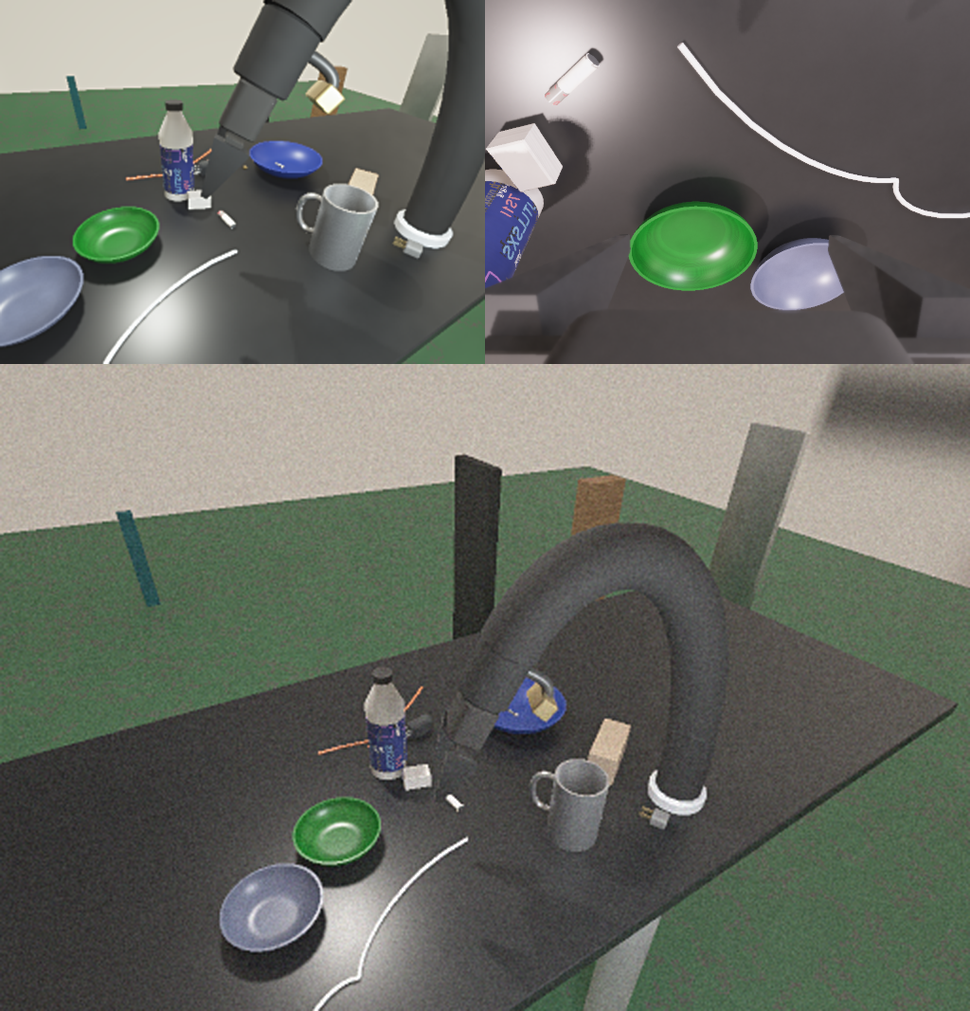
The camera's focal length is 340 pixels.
**Estimate the depth separation of the bowl located at (692, 246) relative to the block located at (525, 157).
1) 7.2 centimeters
2) 11.2 centimeters
3) 4.7 centimeters
4) 3.0 centimeters**
2) 11.2 centimeters

**Give the depth of the point at (968, 196) relative to the camera.
1) 18.8 centimeters
2) 36.3 centimeters**
2) 36.3 centimeters

**What depth does the camera see the battery located at (572, 78) at?
1) 78.9 centimeters
2) 42.6 centimeters
3) 23.0 centimeters**
3) 23.0 centimeters

**Find the depth of the point at (840, 165).
1) 31.6 centimeters
2) 14.9 centimeters**
1) 31.6 centimeters

**What depth does the camera see the point at (790, 243) at?
1) 35.0 centimeters
2) 54.6 centimeters**
1) 35.0 centimeters

**Which is farther out, the point at (954, 267) or the point at (689, 33)?
1) the point at (954, 267)
2) the point at (689, 33)**
1) the point at (954, 267)

**What's the range from the camera to the point at (581, 156)?
1) 28.0 centimeters
2) 53.3 centimeters**
1) 28.0 centimeters

